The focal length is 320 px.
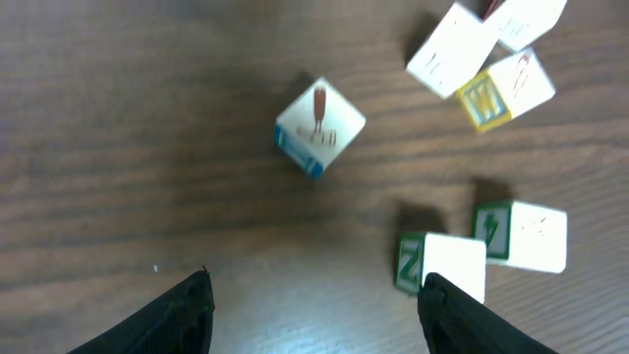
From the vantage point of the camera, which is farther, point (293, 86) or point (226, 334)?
point (293, 86)

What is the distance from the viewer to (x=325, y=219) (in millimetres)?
168

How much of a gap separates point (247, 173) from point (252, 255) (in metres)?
0.041

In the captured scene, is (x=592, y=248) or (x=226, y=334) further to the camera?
(x=592, y=248)

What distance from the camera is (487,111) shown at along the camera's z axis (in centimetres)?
17.9

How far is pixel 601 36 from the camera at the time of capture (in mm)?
226

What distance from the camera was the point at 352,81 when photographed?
0.185m

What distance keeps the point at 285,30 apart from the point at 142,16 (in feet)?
0.256

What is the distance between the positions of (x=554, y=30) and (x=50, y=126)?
1.024 feet

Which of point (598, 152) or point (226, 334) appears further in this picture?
point (598, 152)

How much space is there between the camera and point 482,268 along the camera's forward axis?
0.478 feet

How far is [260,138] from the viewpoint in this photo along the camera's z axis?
0.170m

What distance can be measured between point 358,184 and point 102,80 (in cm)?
14.3

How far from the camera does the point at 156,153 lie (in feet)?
0.524

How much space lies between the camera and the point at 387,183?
17.8 centimetres

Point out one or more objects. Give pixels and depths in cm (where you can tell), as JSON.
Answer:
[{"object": "red-marked block", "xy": [319, 128], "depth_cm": 14.5}, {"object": "green-marked block", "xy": [442, 270]}]

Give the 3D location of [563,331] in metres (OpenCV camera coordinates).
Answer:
(0.142, 0.088, 0.181)

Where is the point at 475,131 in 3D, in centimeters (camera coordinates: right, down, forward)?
(9.7, -2.8, 19.3)
